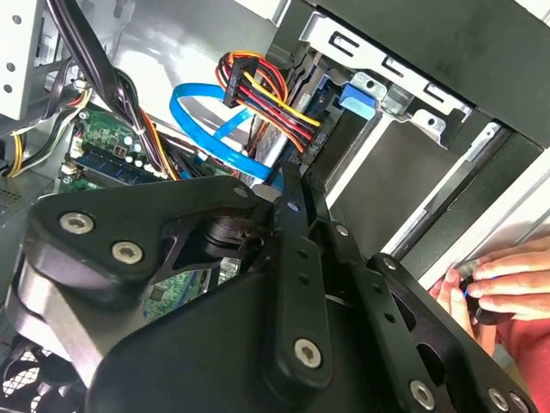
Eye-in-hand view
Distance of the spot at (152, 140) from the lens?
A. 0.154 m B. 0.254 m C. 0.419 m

B.

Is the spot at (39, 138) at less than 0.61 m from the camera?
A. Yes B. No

A.

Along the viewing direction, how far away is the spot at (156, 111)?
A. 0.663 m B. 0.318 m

B.

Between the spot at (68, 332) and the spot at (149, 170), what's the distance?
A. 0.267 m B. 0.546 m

A.

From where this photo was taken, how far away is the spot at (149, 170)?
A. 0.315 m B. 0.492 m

A.

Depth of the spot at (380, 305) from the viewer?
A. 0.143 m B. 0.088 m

B.

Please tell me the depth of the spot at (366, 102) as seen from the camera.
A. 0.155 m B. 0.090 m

A.

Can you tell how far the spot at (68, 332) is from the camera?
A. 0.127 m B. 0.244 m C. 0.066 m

C.

